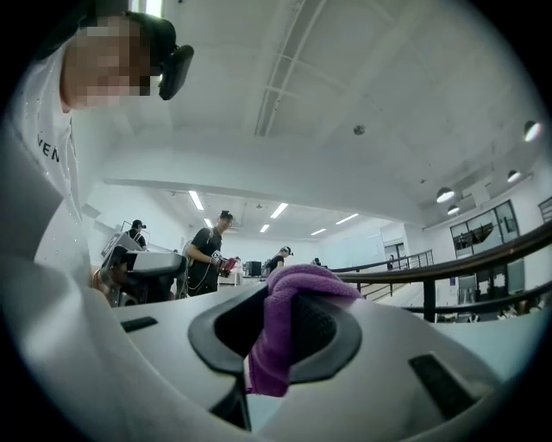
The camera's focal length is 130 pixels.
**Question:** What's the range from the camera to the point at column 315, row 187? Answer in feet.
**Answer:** 6.9 feet

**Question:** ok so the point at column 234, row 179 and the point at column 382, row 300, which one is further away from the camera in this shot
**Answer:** the point at column 382, row 300

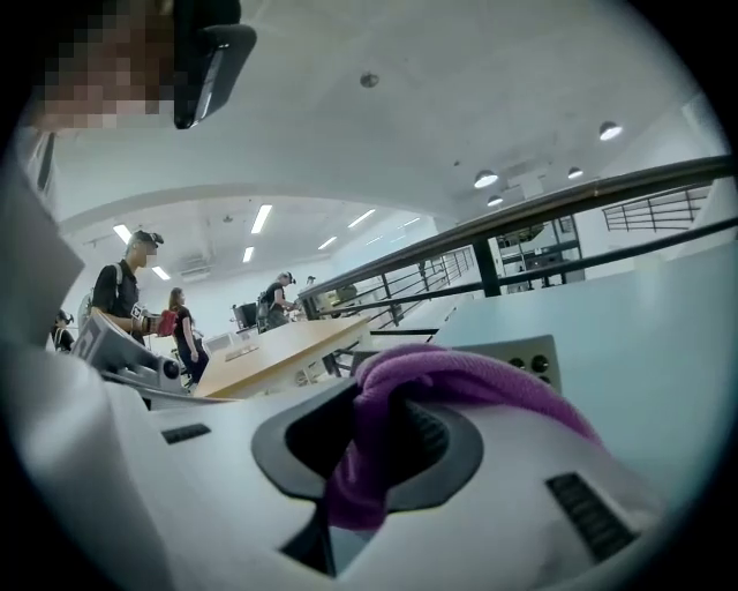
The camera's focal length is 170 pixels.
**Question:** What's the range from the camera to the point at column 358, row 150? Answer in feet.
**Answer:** 6.9 feet

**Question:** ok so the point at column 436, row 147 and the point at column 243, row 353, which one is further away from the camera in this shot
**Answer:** the point at column 436, row 147

